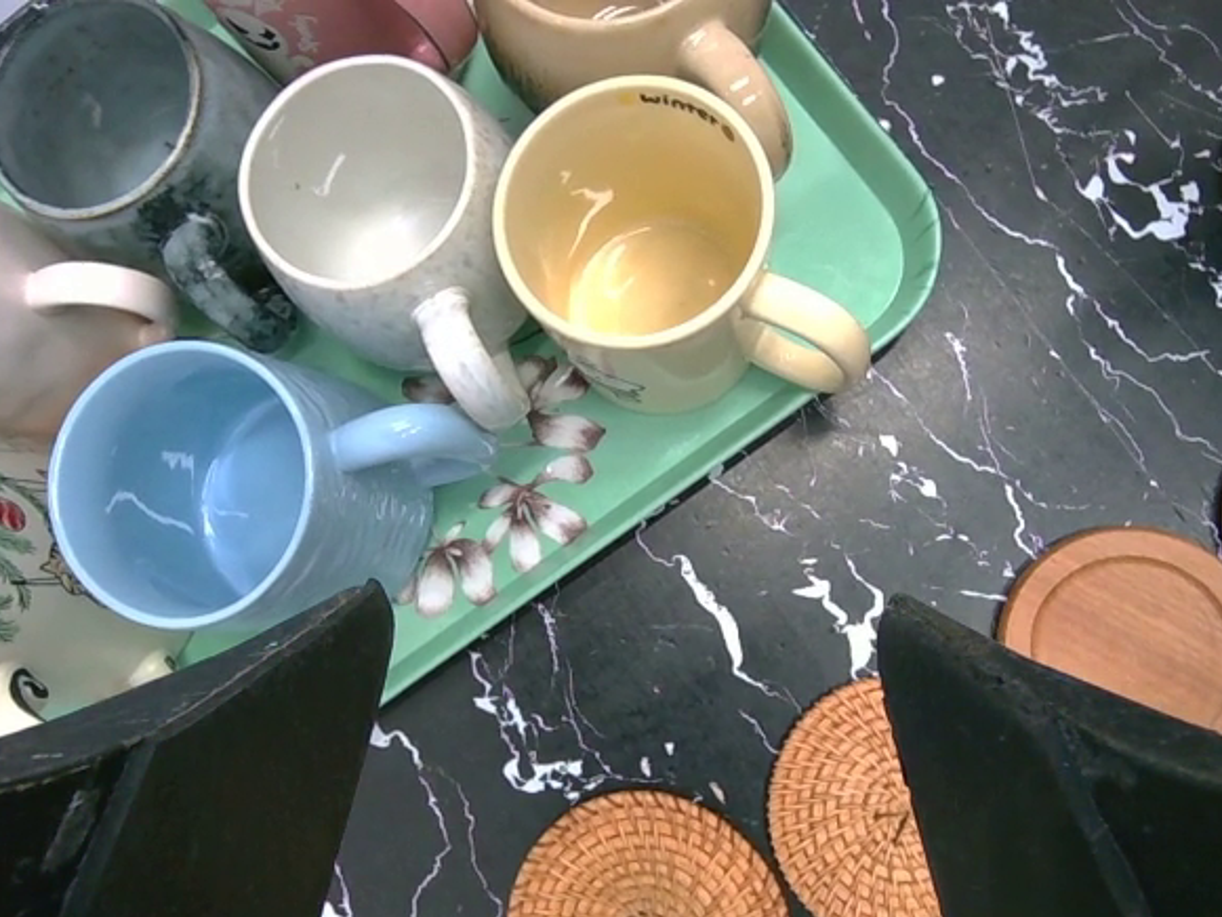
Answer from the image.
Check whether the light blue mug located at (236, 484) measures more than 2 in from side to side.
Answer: yes
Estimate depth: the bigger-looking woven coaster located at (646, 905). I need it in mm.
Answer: 306 mm
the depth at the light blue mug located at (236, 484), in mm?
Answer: 334 mm
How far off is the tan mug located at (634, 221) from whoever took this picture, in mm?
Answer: 310 mm
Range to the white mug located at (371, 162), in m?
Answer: 0.289 m
